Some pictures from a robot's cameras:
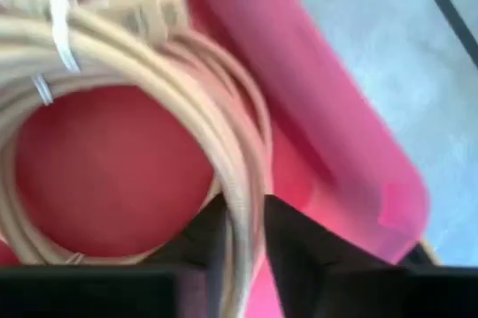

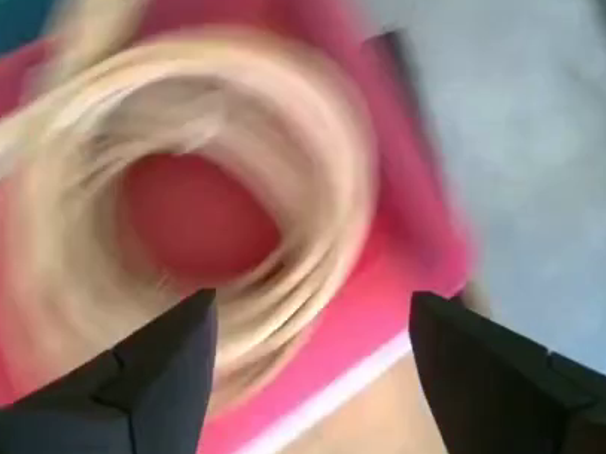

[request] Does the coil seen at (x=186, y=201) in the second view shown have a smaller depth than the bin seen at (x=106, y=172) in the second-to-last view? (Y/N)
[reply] N
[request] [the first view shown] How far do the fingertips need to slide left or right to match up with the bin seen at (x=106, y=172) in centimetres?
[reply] 7.1 to the left
